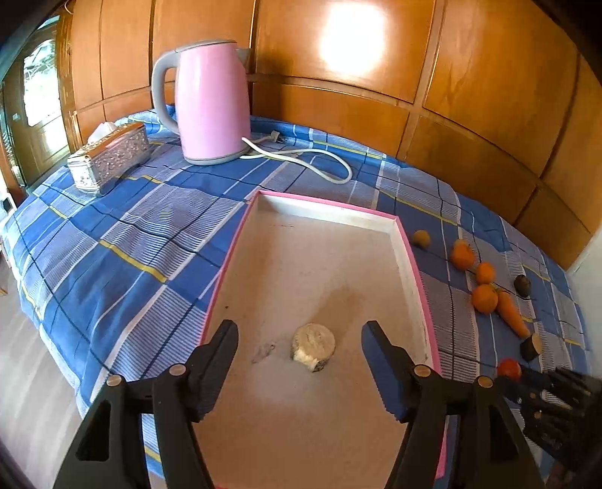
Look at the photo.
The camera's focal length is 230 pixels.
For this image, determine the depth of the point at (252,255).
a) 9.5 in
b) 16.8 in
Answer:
a
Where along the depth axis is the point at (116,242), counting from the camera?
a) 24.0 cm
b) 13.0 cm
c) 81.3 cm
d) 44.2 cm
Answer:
a
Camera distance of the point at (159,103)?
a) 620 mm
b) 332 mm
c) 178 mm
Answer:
b
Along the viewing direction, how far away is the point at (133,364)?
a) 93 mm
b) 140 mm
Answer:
b
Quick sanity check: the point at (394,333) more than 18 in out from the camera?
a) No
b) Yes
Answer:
a
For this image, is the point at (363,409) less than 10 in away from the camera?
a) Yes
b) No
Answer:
a
